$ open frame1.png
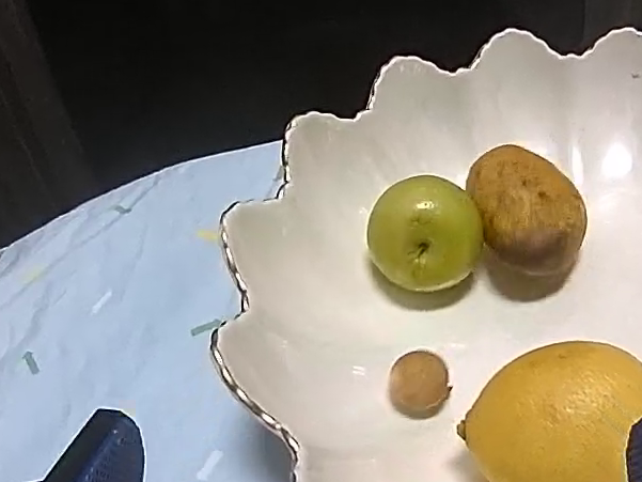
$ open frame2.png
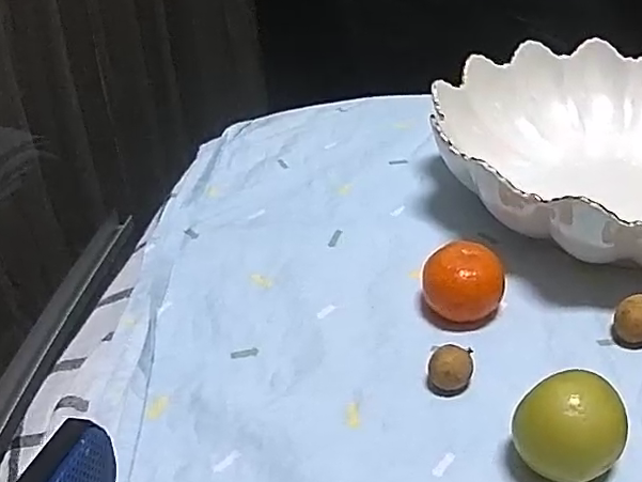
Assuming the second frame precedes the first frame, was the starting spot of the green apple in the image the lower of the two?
yes
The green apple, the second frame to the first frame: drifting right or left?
left
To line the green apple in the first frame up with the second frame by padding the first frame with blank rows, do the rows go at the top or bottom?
top
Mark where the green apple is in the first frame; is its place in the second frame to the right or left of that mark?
right
